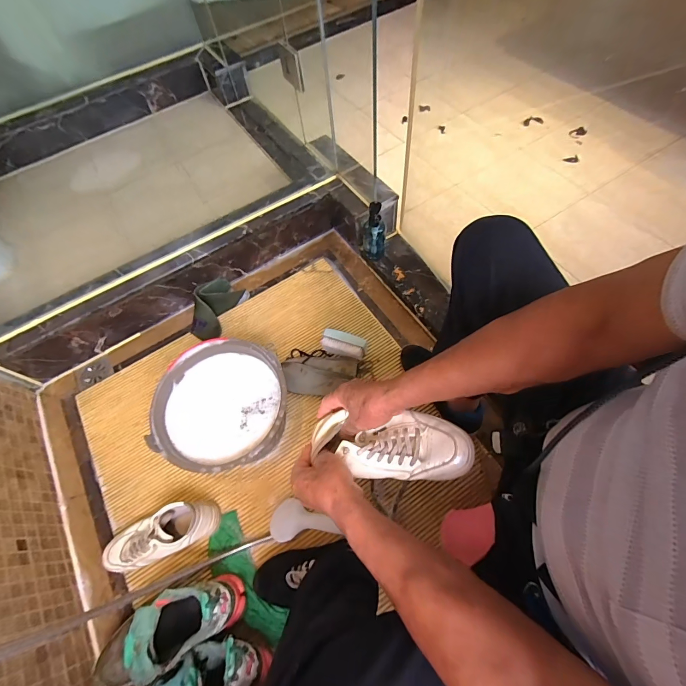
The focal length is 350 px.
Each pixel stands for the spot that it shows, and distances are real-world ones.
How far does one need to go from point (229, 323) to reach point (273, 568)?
62.7 centimetres

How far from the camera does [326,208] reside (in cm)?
105.4

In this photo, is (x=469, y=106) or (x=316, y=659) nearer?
(x=316, y=659)

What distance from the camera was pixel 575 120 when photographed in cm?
131.5

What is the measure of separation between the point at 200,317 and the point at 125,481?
1.490 feet

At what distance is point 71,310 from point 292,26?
1598 mm

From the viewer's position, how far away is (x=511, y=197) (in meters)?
1.141

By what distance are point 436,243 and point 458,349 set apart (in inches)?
29.43

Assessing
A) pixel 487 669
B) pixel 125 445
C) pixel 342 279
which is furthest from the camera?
pixel 342 279

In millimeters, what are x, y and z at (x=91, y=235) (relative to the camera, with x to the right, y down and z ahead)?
(-867, -370, 1206)

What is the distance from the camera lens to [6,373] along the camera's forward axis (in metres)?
0.922

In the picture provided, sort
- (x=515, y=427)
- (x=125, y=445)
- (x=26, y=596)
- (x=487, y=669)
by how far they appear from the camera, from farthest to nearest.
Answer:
(x=125, y=445)
(x=26, y=596)
(x=515, y=427)
(x=487, y=669)

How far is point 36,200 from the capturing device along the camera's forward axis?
128.1cm

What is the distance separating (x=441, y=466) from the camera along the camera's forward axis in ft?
1.544

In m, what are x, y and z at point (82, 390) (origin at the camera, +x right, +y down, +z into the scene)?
(-0.748, 0.136, 1.004)

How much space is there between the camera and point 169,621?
0.676 m

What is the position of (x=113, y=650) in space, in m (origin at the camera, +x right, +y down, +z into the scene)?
(-0.445, 0.594, 0.677)

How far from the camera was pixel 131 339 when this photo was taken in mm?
1043

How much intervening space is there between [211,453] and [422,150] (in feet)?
3.987

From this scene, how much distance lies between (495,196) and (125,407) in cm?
127.9

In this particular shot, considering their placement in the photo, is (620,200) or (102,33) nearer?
(620,200)

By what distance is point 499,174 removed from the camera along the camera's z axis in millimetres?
1207

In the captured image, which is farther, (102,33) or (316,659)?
(102,33)
